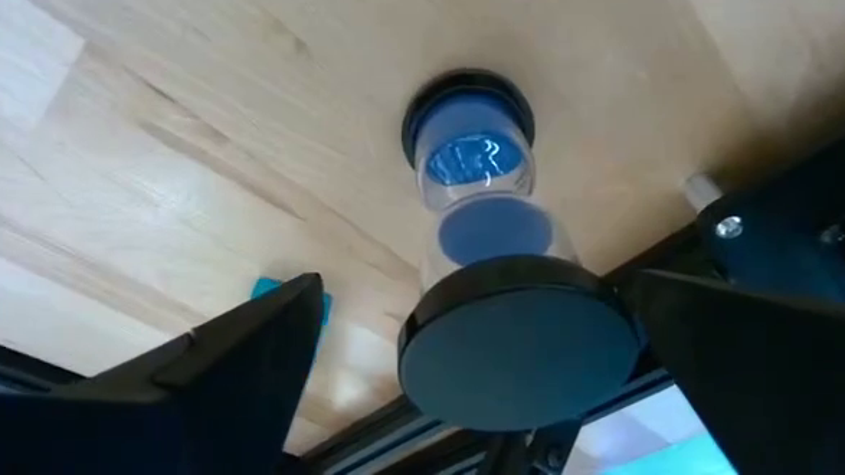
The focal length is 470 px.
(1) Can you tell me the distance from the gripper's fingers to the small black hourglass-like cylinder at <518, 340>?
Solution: 1.0 in.
